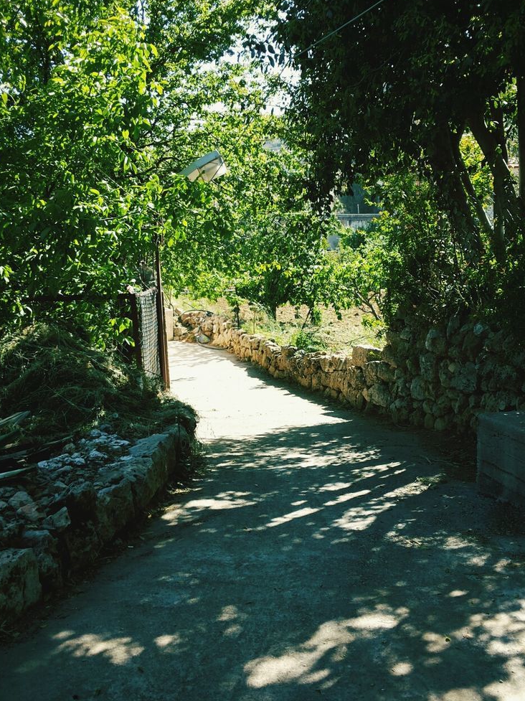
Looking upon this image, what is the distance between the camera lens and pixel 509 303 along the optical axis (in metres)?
5.81

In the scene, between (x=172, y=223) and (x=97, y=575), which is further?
(x=172, y=223)

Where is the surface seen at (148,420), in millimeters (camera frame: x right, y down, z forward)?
(-1143, 704, 6499)

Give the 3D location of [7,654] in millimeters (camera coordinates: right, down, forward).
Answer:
(-1226, 1465, 3162)

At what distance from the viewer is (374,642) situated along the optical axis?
3.13m

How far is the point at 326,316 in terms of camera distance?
1953cm

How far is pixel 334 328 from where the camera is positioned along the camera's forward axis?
17614 mm

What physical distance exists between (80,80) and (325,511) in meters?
4.72

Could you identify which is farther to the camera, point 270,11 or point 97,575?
point 270,11

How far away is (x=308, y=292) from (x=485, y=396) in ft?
35.8

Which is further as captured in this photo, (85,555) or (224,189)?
(224,189)

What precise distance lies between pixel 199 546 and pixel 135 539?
52cm

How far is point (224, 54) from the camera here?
14.6 meters

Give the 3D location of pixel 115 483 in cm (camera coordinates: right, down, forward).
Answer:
(-108, 98, 478)

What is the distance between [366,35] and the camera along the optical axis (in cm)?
709

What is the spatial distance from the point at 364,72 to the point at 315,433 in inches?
188

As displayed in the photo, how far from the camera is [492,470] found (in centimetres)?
536

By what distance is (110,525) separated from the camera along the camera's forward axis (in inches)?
178

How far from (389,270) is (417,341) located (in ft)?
3.50

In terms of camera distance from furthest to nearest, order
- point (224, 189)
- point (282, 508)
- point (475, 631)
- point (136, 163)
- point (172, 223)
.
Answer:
point (224, 189) > point (136, 163) > point (172, 223) > point (282, 508) > point (475, 631)

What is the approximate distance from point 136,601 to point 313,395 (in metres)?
9.53

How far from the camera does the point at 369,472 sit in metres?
6.57

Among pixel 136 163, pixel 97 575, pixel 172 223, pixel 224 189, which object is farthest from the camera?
pixel 224 189
